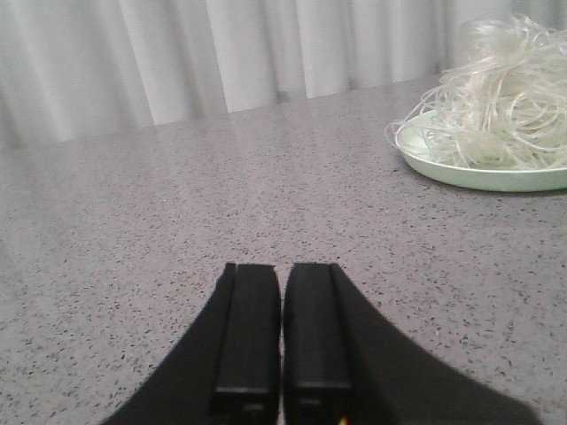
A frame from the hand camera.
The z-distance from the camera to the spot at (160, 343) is 23.0 centimeters.
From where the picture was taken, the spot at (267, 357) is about 7.9 centimeters away.
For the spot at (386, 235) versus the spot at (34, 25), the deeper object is the spot at (34, 25).
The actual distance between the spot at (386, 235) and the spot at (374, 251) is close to 2.0 centimeters.
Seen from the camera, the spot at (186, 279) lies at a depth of 28.1 centimeters.
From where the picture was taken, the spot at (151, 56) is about 66.6 centimeters away.
